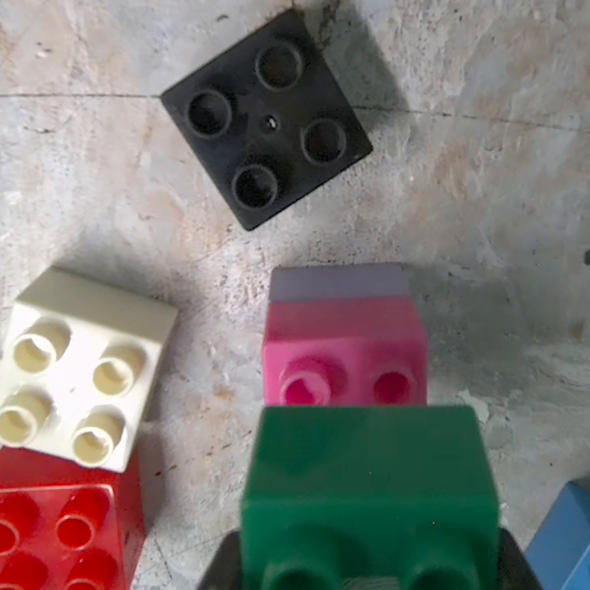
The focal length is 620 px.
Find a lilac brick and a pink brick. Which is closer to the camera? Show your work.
Lilac brick: at (341, 280), depth ≈ 14.3 cm
Pink brick: at (341, 350), depth ≈ 11.9 cm
Comparison: 11.9 < 14.3
Closer: pink brick
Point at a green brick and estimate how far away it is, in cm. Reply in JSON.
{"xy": [364, 476], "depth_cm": 7.7}
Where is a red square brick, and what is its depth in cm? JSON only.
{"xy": [54, 539], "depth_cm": 14.2}
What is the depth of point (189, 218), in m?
0.146
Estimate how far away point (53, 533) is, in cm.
14.2
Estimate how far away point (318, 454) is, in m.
0.081
